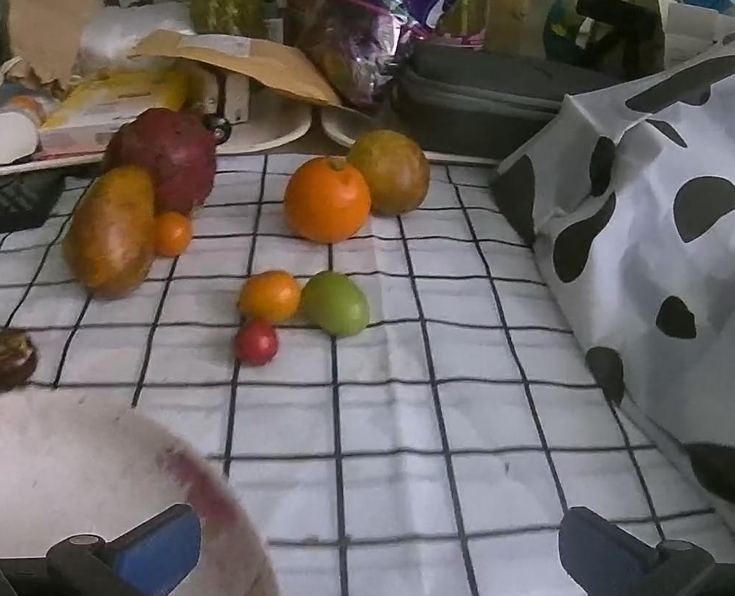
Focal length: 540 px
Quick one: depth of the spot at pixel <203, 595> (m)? 0.161 metres
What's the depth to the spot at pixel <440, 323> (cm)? 28.5 centimetres
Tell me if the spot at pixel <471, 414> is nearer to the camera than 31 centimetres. yes
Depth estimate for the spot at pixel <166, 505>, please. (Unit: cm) 18.2 centimetres
